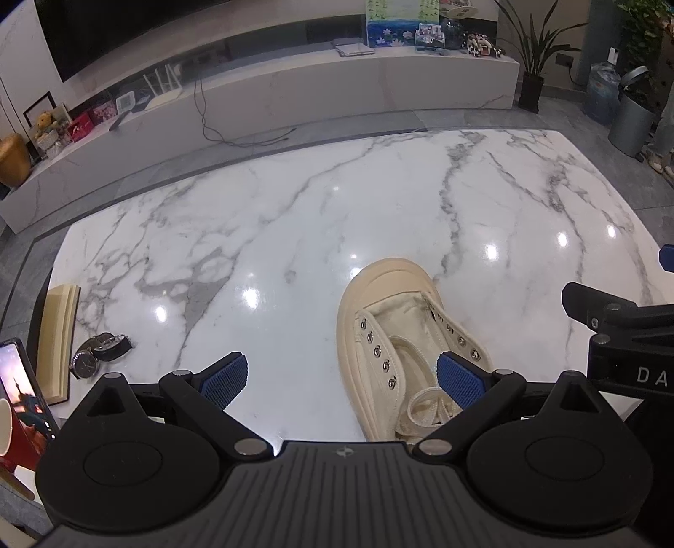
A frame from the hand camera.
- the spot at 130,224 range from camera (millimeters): 478
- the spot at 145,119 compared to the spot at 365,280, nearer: spot at 365,280
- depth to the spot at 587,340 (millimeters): 289
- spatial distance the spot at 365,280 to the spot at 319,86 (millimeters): 1310
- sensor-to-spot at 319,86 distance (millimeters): 1246
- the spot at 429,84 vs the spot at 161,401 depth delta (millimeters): 1217
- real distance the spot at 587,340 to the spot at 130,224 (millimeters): 731
